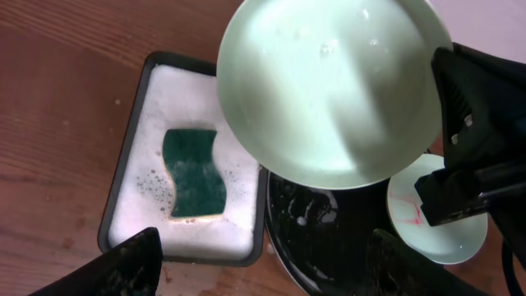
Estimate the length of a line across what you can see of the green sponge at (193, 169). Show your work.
Actual size ≈ 11.3 cm
Edge pixels: (188, 129), (200, 215)
Size in pixels = √((200 - 188)² + (215 - 129)²) = 87 px
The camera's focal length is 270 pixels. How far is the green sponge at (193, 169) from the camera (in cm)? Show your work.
Distance from the camera = focal length · actual size / size in pixels = 270 · 11.3 / 87 = 35.1 cm
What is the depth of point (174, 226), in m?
0.334
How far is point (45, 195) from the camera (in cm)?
31.0
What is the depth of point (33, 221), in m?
0.300
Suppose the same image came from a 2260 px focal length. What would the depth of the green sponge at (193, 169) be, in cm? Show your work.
Distance from the camera = focal length · actual size / size in pixels = 2260 · 11.3 / 87 = 293.5 cm
